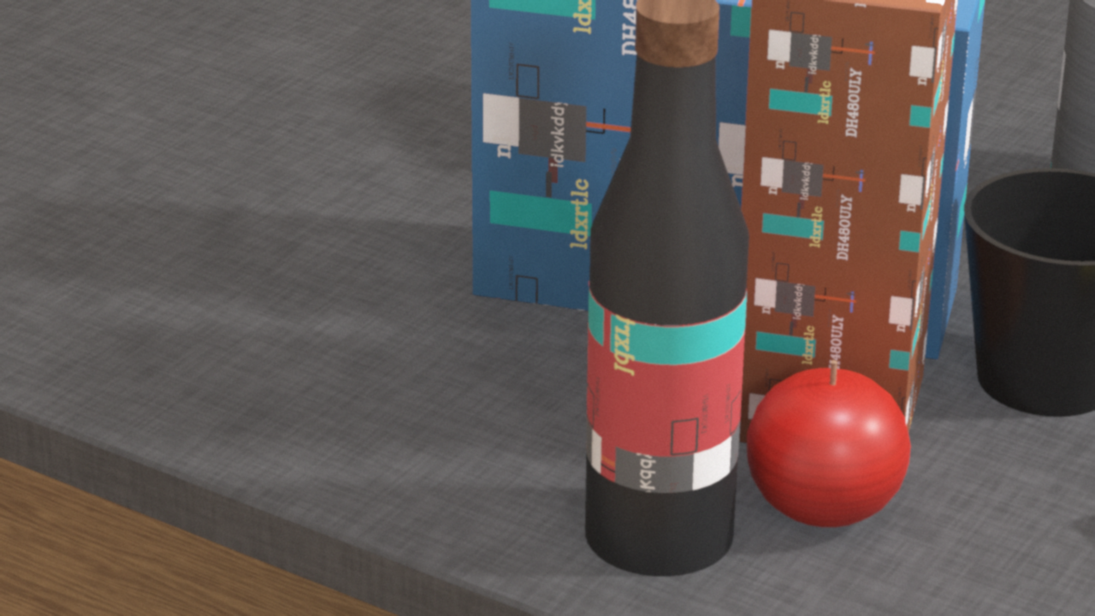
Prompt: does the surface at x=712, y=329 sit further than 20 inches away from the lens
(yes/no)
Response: Yes.

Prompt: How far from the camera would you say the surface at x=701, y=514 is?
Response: Its depth is about 41.8 inches.

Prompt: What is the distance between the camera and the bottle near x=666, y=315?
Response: About 39.8 inches.

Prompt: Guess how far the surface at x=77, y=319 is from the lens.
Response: It's 48.8 inches away.

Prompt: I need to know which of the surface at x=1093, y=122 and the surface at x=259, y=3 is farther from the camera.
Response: That would be the surface at x=259, y=3.

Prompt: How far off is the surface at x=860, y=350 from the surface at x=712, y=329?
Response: Roughly 4.7 inches in a straight line.

